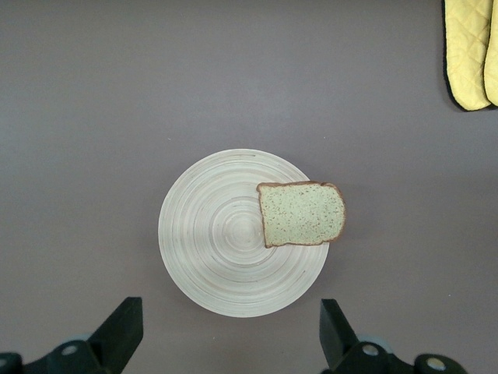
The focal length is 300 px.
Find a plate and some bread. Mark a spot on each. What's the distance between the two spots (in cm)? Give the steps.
Plate: pixel (216, 259), depth ≈ 55.2 cm
Bread: pixel (303, 213), depth ≈ 50.4 cm
Difference across the image ≈ 17.4 cm
Depth difference = 55.2 - 50.4 = 4.8 cm
Total distance = sqrt(difference across the image^2 + depth difference^2) = sqrt(17.4^2 + 4.8^2) = 18.0 cm
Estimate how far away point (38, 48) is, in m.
0.526
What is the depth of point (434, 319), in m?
0.568
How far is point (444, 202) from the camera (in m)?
0.546
